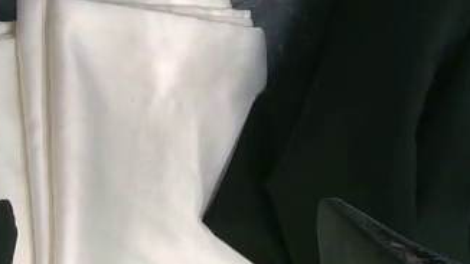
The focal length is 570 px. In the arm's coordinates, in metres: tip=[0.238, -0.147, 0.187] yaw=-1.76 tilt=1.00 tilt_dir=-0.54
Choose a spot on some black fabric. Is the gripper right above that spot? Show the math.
Black fabric: at (446, 108)
Going straight down, the gripper lands at: (17, 183)
Error right in the picture ≈ 0.260 m
Error up in the picture ≈ 0.044 m
Picture right, in the arm's axes = (cos(yaw), sin(yaw)) = (cos(-1.76), sin(-1.76)) = (-0.188, -0.982)
Picture up, in the arm's axes = (-sin(yaw), cos(yaw)) = (0.982, -0.188)
Move = error right · picture right + error up · picture up = 0.260 · (-0.188, -0.982) + 0.044 · (0.982, -0.188) = (-0.006, -0.264) m
Target = tip + move = (0.238, -0.147) + (-0.006, -0.264) = (0.232, -0.411) m
Length of the move = √((-0.006)² + (-0.264)²) = 0.264 m
Lined up (within 0.02 m)? 0.264 ≥ 0.02, so no
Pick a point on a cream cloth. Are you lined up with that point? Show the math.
Cream cloth: at (97, 114)
Going straight down, the gripper lands at: (17, 183)
Error right in the picture ≈ 0.040 m
Error up in the picture ≈ 0.036 m
Picture right, in the arm's axes = (cos(yaw), sin(yaw)) = (cos(-1.76), sin(-1.76)) = (-0.188, -0.982)
Picture up, in the arm's axes = (-sin(yaw), cos(yaw)) = (0.982, -0.188)
Move = error right · picture right + error up · picture up = 0.040 · (-0.188, -0.982) + 0.036 · (0.982, -0.188) = (0.028, -0.046) m
Target = tip + move = (0.238, -0.147) + (0.028, -0.046) = (0.266, -0.193) m
Length of the move = √(0.028² + (-0.046)²) = 0.054 m
Lined up (within 0.02 m)? 0.054 ≥ 0.02, so no
